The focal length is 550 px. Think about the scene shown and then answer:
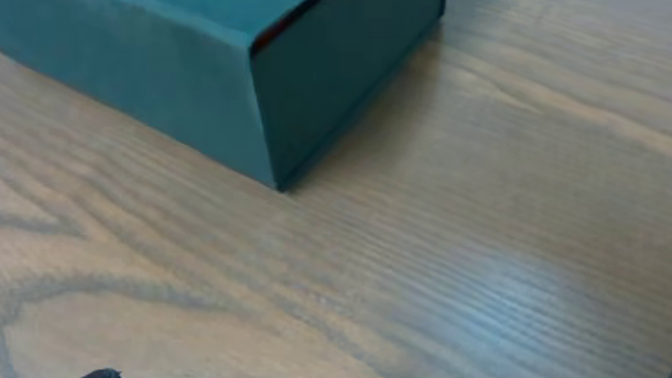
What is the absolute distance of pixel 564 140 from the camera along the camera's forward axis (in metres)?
0.284

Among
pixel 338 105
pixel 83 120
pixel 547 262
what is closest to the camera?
pixel 547 262

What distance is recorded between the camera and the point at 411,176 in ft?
0.896

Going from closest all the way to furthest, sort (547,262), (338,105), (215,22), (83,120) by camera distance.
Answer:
(215,22) → (547,262) → (338,105) → (83,120)

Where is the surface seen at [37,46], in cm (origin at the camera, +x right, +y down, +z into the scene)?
(-15.3, -7.4, 30.1)

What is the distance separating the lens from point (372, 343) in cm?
21.8

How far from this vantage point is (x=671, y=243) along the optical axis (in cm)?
24.0

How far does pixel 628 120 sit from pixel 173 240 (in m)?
0.247

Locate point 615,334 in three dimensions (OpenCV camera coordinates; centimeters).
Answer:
(11.6, 6.0, 21.4)

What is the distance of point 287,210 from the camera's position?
263 mm

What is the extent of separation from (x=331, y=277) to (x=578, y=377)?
0.108m

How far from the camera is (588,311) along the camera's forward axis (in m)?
0.221

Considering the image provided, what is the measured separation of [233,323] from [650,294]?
0.587ft

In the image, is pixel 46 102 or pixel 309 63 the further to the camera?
pixel 46 102

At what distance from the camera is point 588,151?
279 millimetres

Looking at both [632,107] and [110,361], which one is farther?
[632,107]

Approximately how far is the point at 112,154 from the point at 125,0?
3.63 inches

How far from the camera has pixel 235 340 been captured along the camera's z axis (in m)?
0.222

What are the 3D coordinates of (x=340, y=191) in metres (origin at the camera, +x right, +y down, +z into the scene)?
(0.003, 0.001, 0.269)

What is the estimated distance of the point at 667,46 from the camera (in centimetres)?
33.3

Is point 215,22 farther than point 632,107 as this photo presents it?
No

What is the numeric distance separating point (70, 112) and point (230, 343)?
6.73 inches

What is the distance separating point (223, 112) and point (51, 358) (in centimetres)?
11.9
